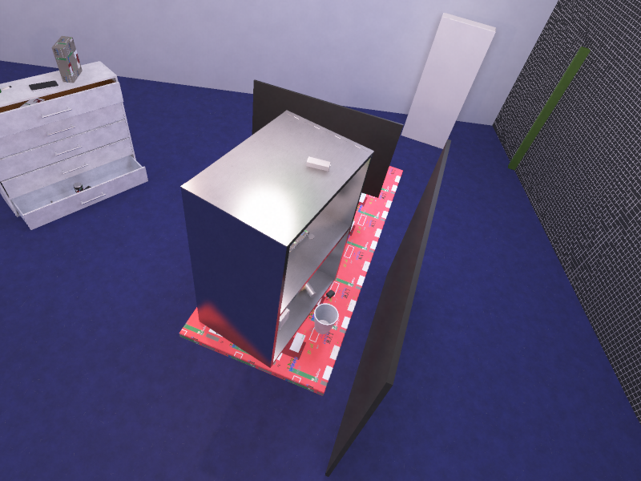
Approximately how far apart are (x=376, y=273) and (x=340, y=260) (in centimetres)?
135.2

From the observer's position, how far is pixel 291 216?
1.01 metres

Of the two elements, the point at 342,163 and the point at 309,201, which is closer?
the point at 309,201

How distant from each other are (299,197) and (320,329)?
635 mm

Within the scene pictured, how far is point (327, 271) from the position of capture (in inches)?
66.99

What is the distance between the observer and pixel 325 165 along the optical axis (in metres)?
1.14

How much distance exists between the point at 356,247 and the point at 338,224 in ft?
1.36

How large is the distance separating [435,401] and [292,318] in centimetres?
127.8

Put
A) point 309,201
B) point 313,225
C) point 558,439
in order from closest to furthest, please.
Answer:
point 309,201 < point 313,225 < point 558,439

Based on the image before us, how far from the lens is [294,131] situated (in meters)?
1.25

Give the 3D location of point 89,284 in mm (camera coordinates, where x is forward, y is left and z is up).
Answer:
(2526, 1410, -271)

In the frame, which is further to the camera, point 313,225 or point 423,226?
point 423,226

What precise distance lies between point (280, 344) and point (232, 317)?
0.24m

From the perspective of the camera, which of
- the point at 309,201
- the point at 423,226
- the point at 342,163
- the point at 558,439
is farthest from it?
the point at 558,439

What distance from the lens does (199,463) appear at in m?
1.99

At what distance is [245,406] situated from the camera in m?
2.19

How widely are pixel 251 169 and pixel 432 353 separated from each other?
192.1 centimetres

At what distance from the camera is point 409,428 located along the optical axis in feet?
7.36

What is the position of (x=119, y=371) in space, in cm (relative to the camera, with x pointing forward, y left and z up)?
(221.4, 107.3, -70.1)

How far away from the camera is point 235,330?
1.39 metres

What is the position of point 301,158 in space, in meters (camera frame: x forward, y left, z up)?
(1.169, 0.053, 0.232)

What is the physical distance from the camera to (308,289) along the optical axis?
63.89 inches
